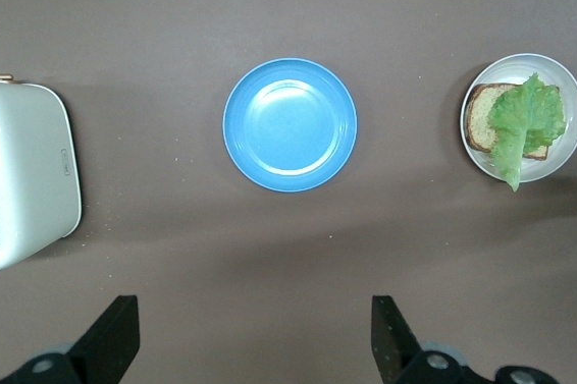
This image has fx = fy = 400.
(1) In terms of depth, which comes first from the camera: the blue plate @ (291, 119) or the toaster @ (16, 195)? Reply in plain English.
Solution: Comparing the blue plate @ (291, 119) and the toaster @ (16, 195), the smaller distance from the camera belongs to the toaster.
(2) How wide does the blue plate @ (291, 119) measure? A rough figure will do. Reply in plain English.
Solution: The span of the blue plate @ (291, 119) from edge to edge is 20 cm.
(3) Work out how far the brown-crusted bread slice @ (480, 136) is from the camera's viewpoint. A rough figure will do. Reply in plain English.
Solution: The distance between the camera and the brown-crusted bread slice @ (480, 136) comes out to 60 cm.
